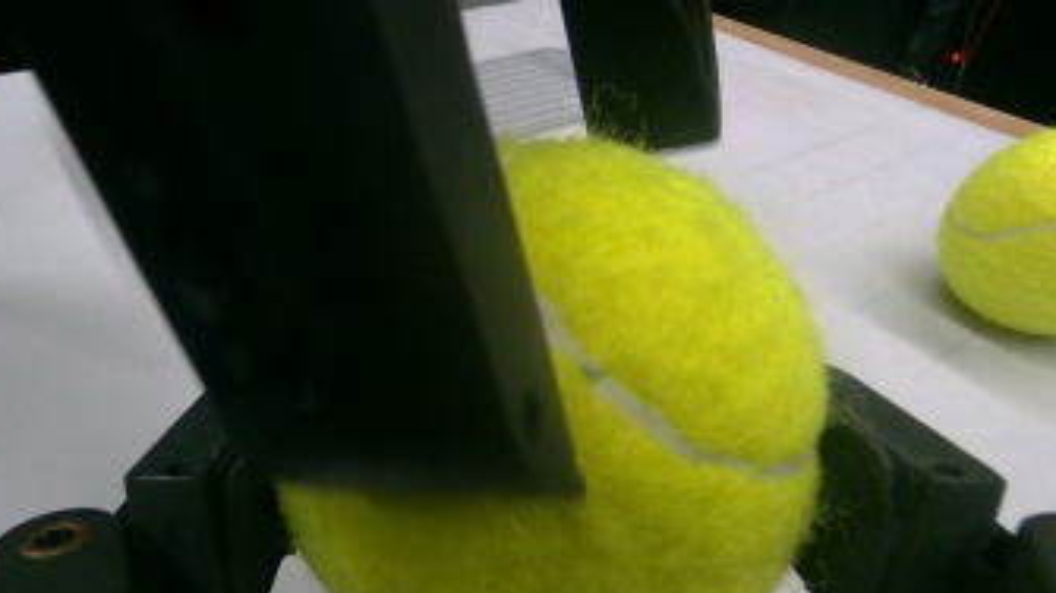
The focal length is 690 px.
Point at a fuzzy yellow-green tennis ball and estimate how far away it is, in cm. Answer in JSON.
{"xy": [1041, 222], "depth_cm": 20.1}
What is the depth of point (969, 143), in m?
0.35
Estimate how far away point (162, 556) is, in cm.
6.8
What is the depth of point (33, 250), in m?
0.24
